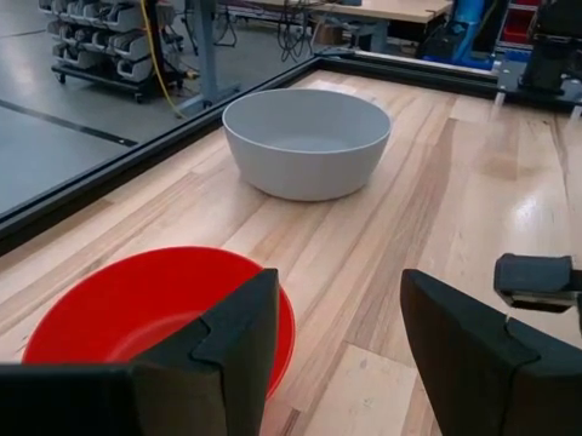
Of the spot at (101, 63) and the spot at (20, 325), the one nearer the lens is the spot at (20, 325).
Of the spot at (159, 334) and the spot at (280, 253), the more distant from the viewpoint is the spot at (280, 253).
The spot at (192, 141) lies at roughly 47.7 cm from the camera.
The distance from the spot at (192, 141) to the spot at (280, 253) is 23.0 cm.
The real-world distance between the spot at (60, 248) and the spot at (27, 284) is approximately 3.8 cm.
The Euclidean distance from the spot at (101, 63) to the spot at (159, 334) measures 384.3 cm.
